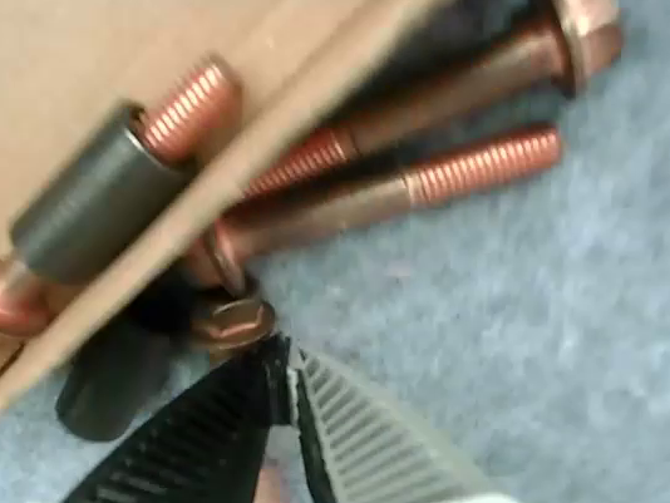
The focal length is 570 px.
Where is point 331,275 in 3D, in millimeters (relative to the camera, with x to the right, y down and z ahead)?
(-1, 5, 128)

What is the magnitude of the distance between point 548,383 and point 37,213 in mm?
120

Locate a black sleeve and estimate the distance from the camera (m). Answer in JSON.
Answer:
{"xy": [97, 206], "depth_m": 0.103}

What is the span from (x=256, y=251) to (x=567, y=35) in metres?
0.071

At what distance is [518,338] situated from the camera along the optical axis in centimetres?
13.4

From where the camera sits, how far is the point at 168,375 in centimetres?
13.9

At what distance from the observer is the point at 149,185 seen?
4.04 inches

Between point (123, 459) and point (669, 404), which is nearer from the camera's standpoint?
point (123, 459)

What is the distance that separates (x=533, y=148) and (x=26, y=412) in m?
0.138

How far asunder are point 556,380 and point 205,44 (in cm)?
10.9

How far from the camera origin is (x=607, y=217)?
0.403 ft

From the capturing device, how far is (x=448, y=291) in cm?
13.0

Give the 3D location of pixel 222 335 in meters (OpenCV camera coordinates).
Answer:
(-0.026, 0.020, 0.130)

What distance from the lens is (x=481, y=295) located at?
0.130m

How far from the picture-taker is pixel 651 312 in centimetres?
13.2

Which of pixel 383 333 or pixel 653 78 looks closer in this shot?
pixel 653 78

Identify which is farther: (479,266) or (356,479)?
(479,266)

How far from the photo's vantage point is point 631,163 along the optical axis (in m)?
0.118
